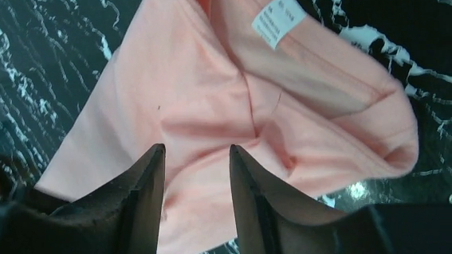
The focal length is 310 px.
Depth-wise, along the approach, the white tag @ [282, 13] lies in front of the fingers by 9.3 cm.
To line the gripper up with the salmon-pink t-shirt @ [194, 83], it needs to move 0.3 cm to the left.
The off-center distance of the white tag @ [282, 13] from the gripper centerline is 5.4 cm to the right.
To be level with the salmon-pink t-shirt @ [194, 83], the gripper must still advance 9.9 cm.
